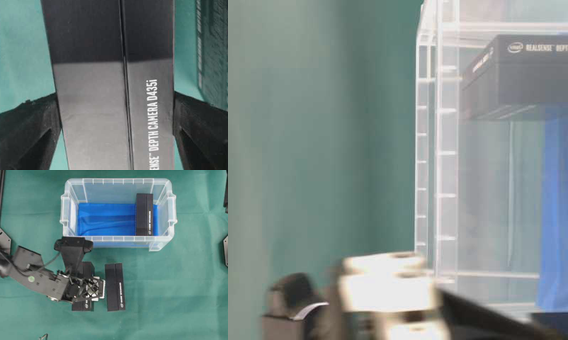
Guess how far pixel column 217, row 105 is from the lens. (Unit: centimeters)
22.8 centimeters
Judging from the image, how far is pixel column 226, row 60 from pixel column 5, row 6? (Unit: centimeters)
15.4 centimeters
Is pixel column 5, row 6 or pixel column 226, row 60 the nearer one?
pixel column 226, row 60
Which sits in front relative to the camera, pixel column 186, row 154 or pixel column 198, row 89?
pixel column 186, row 154
I'd like to know the distance between pixel column 186, row 154 and pixel column 62, row 149. (Unit: centimeters)
18.5 centimeters
Distance of pixel column 62, row 149 from the lens? (Unit: centimeters)
30.0 centimeters
